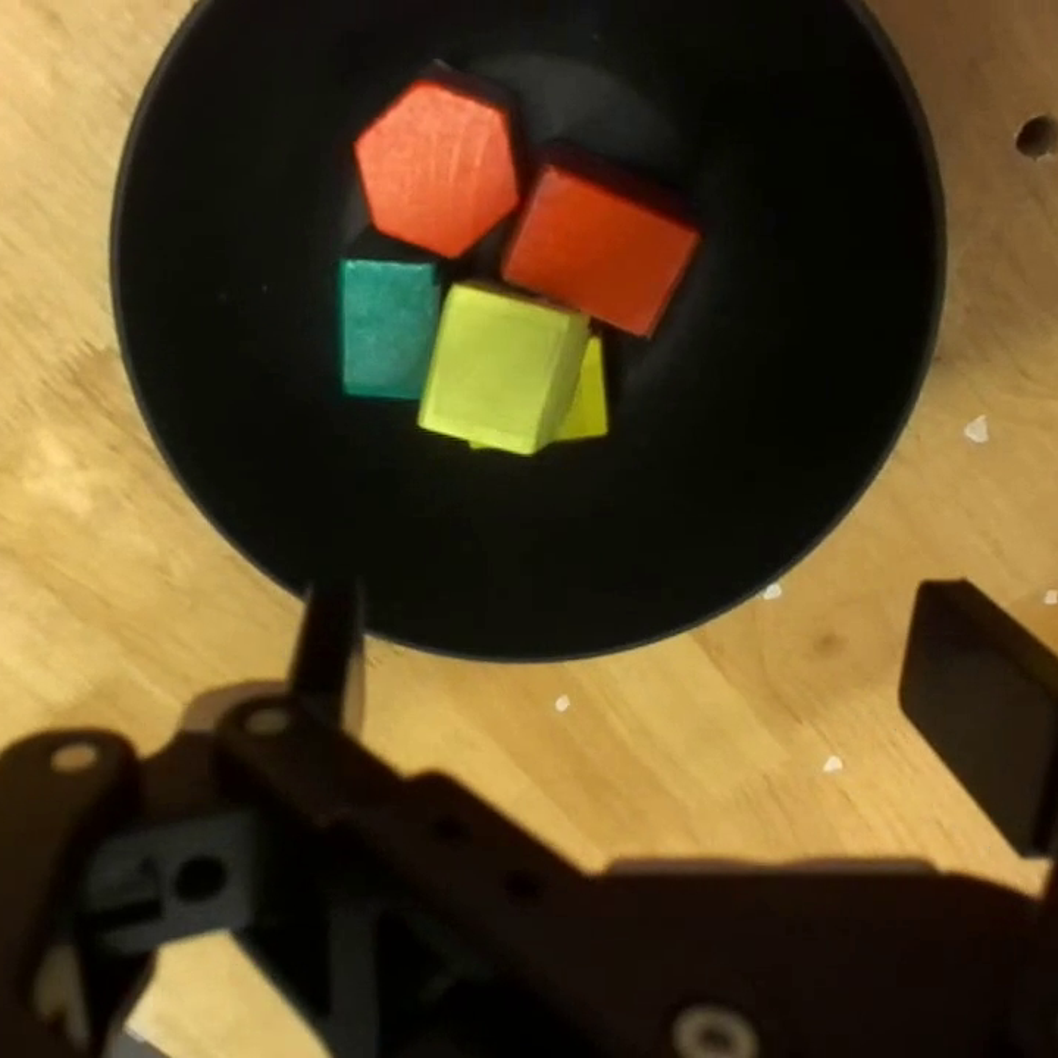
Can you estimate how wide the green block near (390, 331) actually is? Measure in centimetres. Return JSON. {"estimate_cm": 2.3}
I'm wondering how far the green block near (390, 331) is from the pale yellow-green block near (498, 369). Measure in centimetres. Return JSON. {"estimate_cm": 2.9}
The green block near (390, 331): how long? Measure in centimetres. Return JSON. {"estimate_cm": 3.3}
